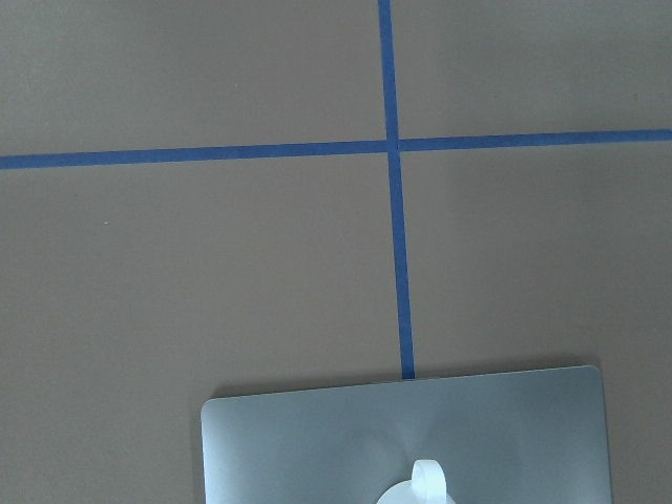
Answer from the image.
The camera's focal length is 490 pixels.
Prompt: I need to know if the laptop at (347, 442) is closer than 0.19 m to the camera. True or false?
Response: false

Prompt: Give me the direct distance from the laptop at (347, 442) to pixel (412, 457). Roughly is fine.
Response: 0.05 m

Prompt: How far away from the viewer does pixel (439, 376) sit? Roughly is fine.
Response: 0.38 m

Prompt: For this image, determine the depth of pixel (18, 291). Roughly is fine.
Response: 0.37 m

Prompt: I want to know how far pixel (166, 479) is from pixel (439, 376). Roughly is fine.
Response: 0.22 m

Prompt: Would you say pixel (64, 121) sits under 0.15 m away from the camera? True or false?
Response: false

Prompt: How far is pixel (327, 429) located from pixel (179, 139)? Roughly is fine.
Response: 0.25 m

